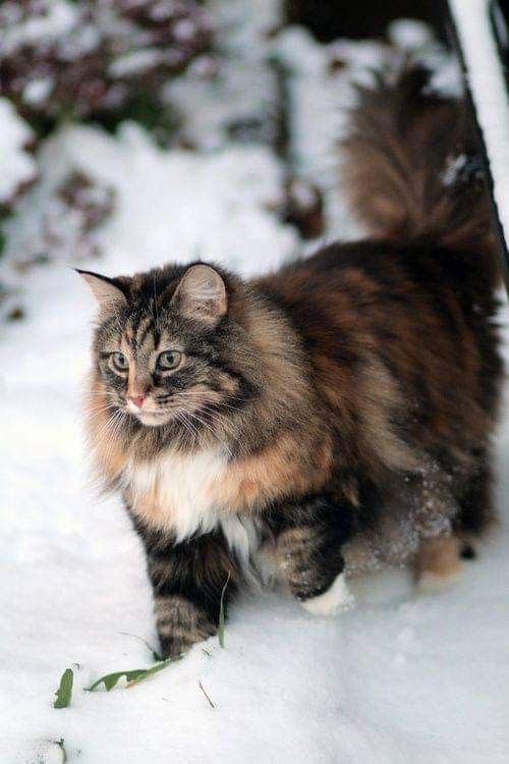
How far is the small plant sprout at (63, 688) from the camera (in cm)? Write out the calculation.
Edge pixels: (68, 668), (60, 709)
Actual size ≈ 2.8 cm
Size in pixels = √((68 - 60)² + (709 - 668)²) = 42 px
Focal length ≈ 2940 px
Depth = focal length · actual size / size in pixels = 2940 · 2.8 / 42 = 196.0 cm
